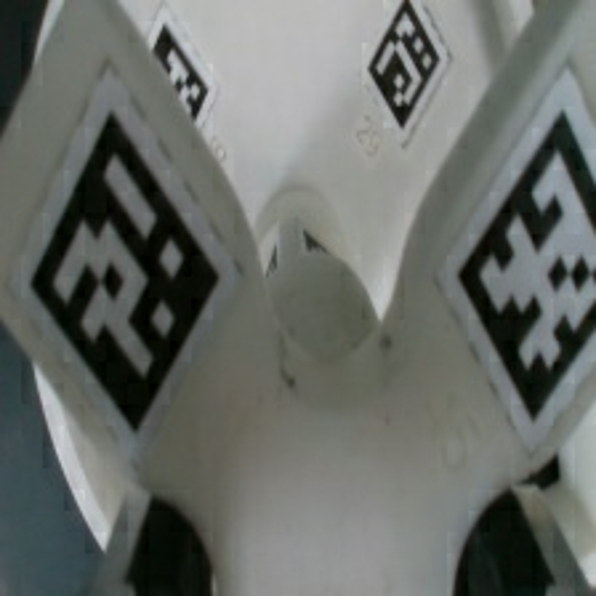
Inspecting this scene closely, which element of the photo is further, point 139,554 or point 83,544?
point 83,544

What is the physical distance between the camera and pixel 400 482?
0.070m

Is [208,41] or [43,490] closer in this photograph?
[208,41]

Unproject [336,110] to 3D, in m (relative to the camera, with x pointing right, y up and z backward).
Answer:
(0.013, 0.040, -0.163)

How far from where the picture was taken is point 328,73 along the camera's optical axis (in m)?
0.160

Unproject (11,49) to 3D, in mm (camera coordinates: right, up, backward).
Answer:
(-108, 51, -156)

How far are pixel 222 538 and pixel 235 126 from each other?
0.356 feet

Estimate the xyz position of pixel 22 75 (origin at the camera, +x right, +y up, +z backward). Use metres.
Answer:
(-0.105, 0.046, -0.157)

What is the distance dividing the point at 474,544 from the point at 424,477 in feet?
0.037

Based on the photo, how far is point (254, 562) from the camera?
0.071m

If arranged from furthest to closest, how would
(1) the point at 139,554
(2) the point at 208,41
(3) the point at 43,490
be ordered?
1. (3) the point at 43,490
2. (2) the point at 208,41
3. (1) the point at 139,554

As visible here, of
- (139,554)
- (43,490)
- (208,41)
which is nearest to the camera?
(139,554)

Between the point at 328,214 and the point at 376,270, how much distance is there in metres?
0.027

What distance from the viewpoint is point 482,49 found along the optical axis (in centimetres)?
16.1

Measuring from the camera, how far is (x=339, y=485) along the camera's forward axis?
0.069 meters

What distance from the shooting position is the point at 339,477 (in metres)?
0.069

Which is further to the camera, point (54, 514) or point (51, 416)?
point (54, 514)

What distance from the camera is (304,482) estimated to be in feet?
0.226

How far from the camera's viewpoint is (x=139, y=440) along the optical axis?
6.5cm

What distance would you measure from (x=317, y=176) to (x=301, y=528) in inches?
4.25

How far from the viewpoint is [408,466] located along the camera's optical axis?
6.9cm

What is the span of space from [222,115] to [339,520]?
113mm
